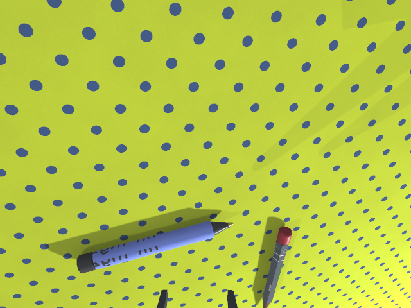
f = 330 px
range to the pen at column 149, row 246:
0.190 m
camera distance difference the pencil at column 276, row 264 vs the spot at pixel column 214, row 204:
0.041 m
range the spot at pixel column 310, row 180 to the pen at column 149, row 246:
0.105 m
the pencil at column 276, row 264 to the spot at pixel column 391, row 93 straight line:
0.135 m
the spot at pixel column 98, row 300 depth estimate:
0.223 m
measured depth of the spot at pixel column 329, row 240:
0.250 m
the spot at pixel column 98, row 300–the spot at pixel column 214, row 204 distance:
0.107 m
